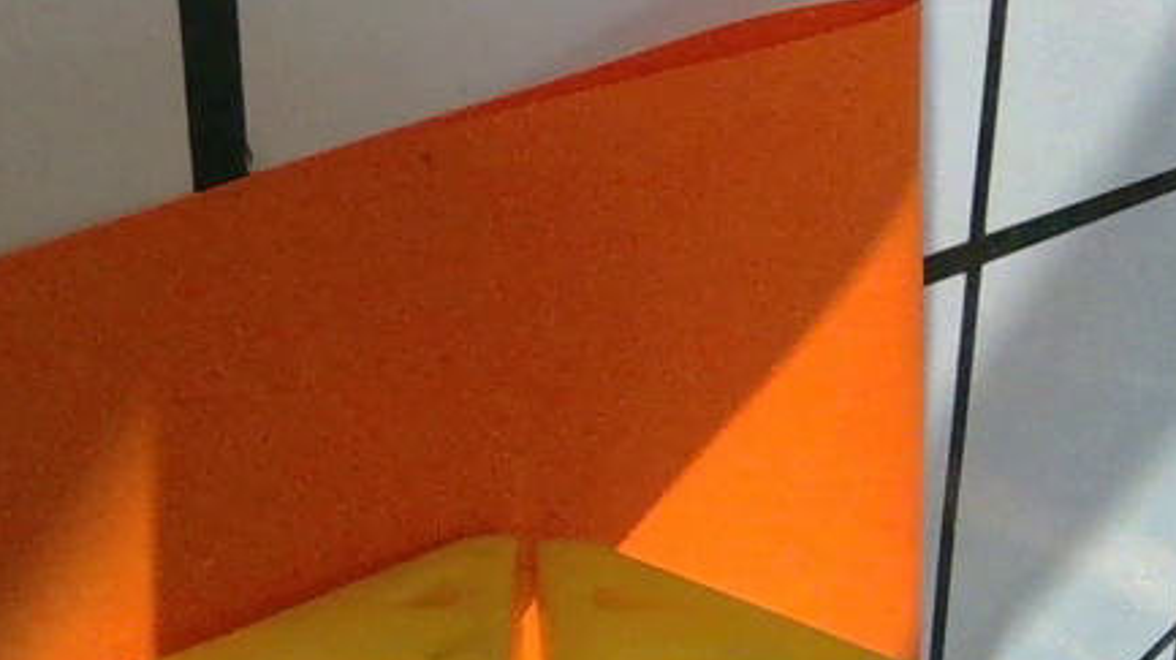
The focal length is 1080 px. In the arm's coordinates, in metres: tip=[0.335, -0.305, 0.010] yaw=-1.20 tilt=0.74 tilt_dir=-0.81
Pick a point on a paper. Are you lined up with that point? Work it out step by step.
Paper: at (457, 275)
Spot straight below the gripper: (513, 584)
Error right in the picture: about -0.007 m
Error up in the picture: about 0.031 m
Picture right, in the arm's axes = (cos(yaw), sin(yaw)) = (cos(-1.20), sin(-1.20)) = (0.362, -0.932)
Picture up, in the arm's axes = (-sin(yaw), cos(yaw)) = (0.932, 0.362)
Move = error right * picture right + error up * picture up = -0.007 * (0.362, -0.932) + 0.031 * (0.932, 0.362) = (0.026, 0.018) m
Target = tip + move = (0.335, -0.305) + (0.026, 0.018) = (0.361, -0.287) m
Distance to move = sqrt(0.026^2 + 0.018^2) = 0.032 m
Lined up (within 0.02 m)? 0.032 >= 0.02, so no
